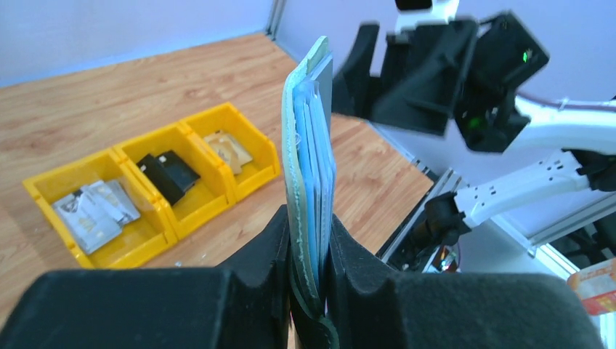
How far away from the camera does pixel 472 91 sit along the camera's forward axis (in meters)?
0.355

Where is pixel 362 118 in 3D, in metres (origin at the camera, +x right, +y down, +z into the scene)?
(0.054, -0.065, 0.342)

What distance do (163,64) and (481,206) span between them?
771mm

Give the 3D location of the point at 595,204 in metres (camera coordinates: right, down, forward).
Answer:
(0.647, 0.062, 0.711)

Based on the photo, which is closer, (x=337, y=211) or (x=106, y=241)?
(x=106, y=241)

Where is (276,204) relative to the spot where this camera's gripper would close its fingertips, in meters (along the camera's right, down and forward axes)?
(-0.074, 0.036, 0.486)

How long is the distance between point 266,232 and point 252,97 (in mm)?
740

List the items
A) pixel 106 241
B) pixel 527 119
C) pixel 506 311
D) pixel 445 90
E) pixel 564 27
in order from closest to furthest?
1. pixel 506 311
2. pixel 445 90
3. pixel 527 119
4. pixel 106 241
5. pixel 564 27

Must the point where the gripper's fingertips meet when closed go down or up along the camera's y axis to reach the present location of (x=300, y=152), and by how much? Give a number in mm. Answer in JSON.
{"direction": "up", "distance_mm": 26}

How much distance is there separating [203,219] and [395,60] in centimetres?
38.7

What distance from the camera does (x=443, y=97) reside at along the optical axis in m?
0.272

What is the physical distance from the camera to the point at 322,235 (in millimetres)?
96

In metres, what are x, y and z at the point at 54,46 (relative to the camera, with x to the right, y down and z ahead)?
(-0.499, -0.253, 0.597)

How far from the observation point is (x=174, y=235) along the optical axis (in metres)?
0.488

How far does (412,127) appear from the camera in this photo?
10.38 inches

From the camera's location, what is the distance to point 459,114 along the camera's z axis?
1.215ft

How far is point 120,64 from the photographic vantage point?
710 mm

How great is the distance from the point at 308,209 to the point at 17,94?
2.463ft

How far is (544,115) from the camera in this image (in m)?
0.395

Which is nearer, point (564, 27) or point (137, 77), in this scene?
point (564, 27)

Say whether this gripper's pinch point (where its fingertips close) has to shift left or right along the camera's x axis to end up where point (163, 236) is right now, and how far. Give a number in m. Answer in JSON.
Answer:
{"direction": "left", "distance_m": 0.229}

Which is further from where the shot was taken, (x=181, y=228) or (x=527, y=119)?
(x=181, y=228)

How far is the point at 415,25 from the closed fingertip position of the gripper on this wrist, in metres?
0.254

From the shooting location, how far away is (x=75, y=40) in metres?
0.619

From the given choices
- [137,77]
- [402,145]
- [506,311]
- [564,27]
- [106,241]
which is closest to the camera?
[506,311]

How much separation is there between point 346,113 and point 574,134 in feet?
1.049

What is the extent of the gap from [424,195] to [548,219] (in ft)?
1.052
